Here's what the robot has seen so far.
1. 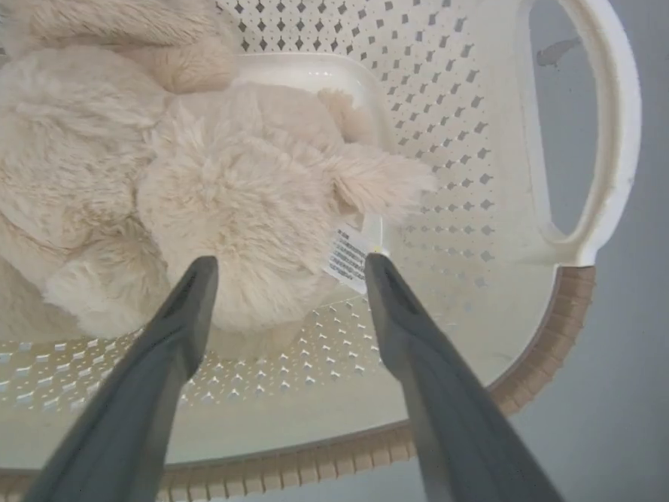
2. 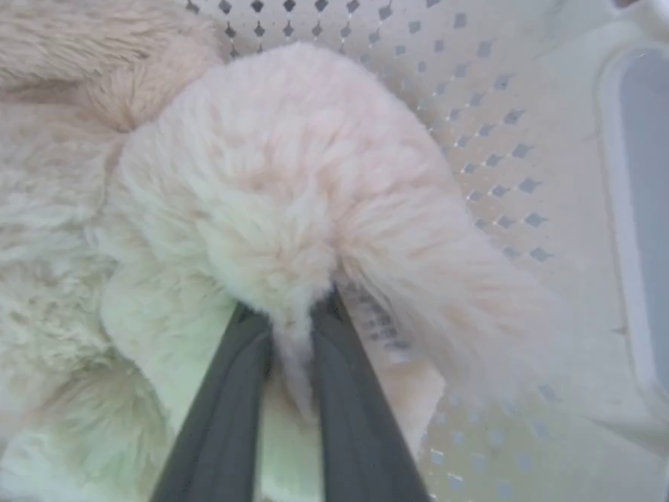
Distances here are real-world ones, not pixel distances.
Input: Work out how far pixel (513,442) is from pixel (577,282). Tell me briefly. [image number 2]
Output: distance from pixel (513,442) to pixel (577,282) is roughly 0.06 m
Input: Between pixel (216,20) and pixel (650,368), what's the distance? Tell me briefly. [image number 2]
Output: The estimated distance from pixel (650,368) to pixel (216,20) is 0.19 m.
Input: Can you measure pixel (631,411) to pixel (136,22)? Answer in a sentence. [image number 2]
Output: A string stretched from pixel (631,411) to pixel (136,22) would measure 0.20 m.
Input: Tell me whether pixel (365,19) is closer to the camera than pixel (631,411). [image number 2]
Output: no
